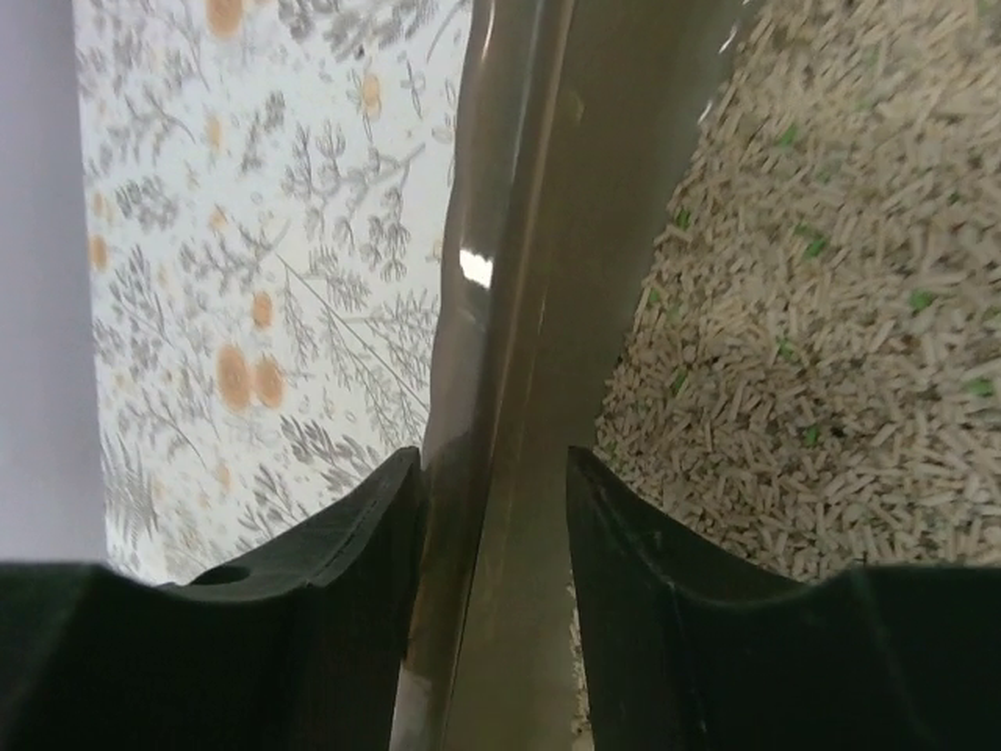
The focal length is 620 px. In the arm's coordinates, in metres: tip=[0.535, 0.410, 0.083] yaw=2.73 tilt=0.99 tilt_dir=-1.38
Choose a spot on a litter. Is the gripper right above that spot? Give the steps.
Litter: at (814, 346)
Where the gripper would land: (495, 461)
Offset right in the picture ~ 0.060 m
Offset up in the picture ~ 0.028 m
Picture right, in the arm's axes = (cos(yaw), sin(yaw)) = (cos(2.73), sin(2.73)) = (-0.916, 0.400)
Picture up, in the arm's axes = (-sin(yaw), cos(yaw)) = (-0.400, -0.916)
Move = offset right * picture right + offset up * picture up = 0.060 * (-0.916, 0.400) + 0.028 * (-0.400, -0.916) = (-0.066, -0.002) m
Target = tip + move = (0.535, 0.410) + (-0.066, -0.002) = (0.469, 0.408) m
Length of the move = sqrt((-0.066)**2 + (-0.002)**2) = 0.066 m
Lined up (within 0.02 m)? 0.066 >= 0.02, so no
